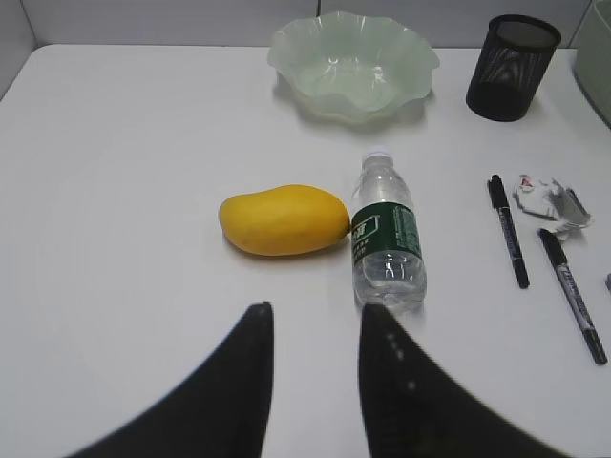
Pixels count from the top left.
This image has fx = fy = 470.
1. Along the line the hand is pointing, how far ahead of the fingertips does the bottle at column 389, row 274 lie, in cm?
23.3 centimetres
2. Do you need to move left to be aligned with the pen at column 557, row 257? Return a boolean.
false
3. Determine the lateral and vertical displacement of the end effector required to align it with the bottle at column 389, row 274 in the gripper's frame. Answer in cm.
right: 6.2 centimetres, then down: 10.5 centimetres
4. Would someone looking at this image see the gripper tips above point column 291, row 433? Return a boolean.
true
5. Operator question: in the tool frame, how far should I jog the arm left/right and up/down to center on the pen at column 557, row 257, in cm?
right: 23.3 centimetres, then down: 12.5 centimetres
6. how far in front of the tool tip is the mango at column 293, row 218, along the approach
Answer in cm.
27.8 centimetres
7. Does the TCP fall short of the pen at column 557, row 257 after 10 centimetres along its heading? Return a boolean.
true
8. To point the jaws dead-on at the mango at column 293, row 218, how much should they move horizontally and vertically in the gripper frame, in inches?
left: 0.6 inches, then down: 3.0 inches
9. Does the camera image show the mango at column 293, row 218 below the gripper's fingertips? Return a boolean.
false
